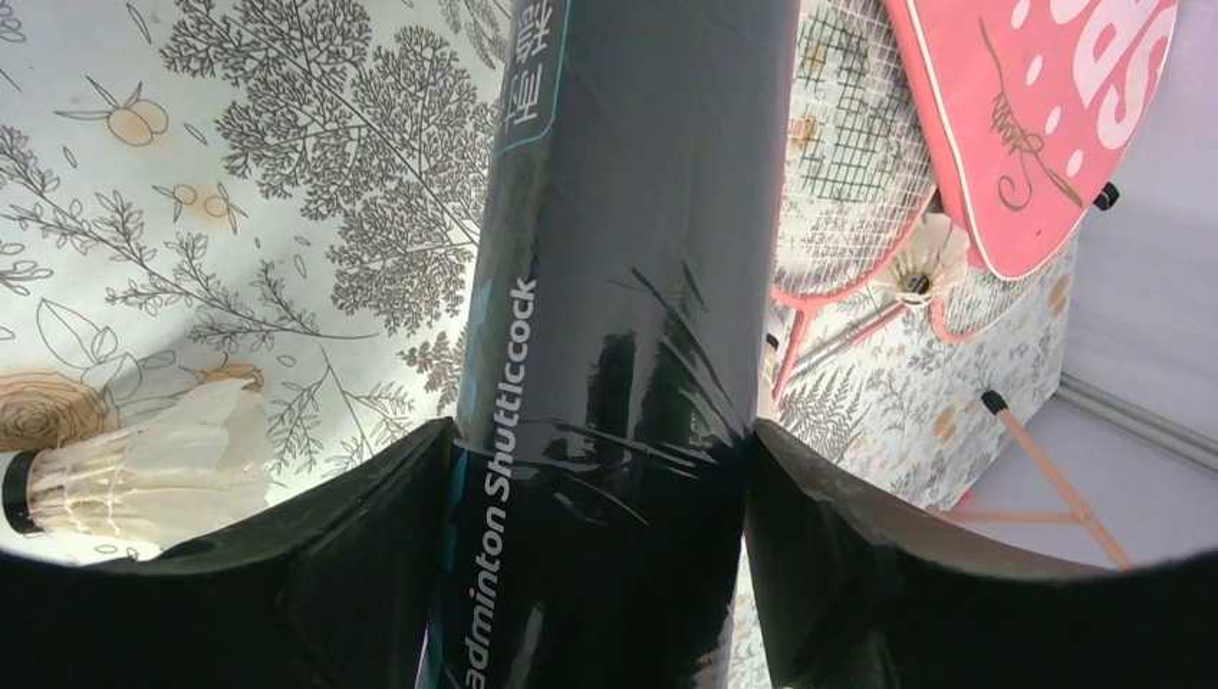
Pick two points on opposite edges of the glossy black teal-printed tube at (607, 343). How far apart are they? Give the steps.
Physical size ≈ 5.7 cm
Opposite edges: (468, 329), (758, 360)
Size in pixels = √((758 − 468)² + (360 − 329)²) = 292 px
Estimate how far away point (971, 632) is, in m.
0.057
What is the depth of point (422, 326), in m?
0.265
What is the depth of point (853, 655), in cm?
8.5
